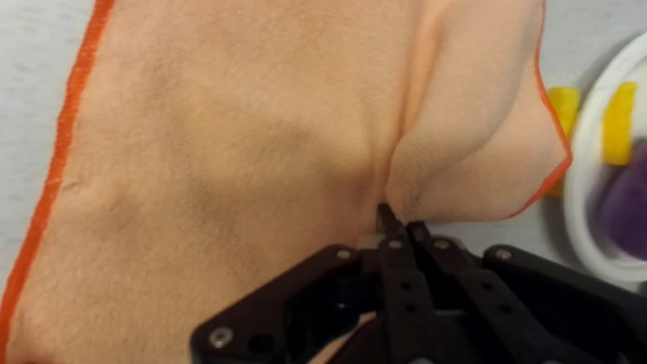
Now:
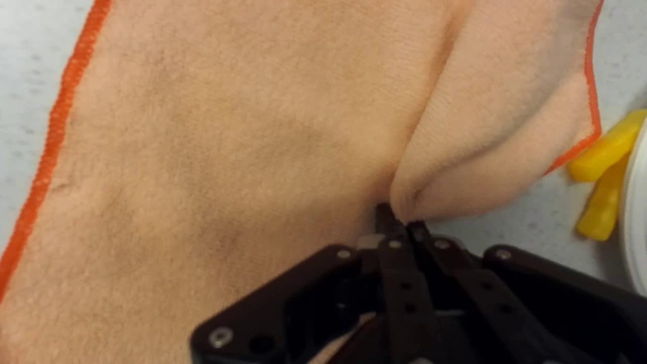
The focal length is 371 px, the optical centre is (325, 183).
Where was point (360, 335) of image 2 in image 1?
on the gripper
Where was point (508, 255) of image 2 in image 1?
on the gripper
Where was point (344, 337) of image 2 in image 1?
on the gripper
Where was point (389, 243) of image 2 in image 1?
on the gripper
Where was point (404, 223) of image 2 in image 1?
on the gripper
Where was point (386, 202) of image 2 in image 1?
moved
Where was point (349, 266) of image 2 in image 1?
on the gripper
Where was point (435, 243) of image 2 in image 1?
on the gripper
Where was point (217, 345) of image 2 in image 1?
on the gripper
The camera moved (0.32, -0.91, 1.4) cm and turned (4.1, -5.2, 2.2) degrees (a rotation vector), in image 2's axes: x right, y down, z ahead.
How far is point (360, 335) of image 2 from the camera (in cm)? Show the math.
Same point in image 1: it moves with the camera, so can't triangulate
Estimated depth ~ 9.0 cm
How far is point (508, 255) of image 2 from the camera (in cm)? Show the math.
Same point in image 1: it moves with the camera, so can't triangulate
Estimated depth ~ 11.8 cm
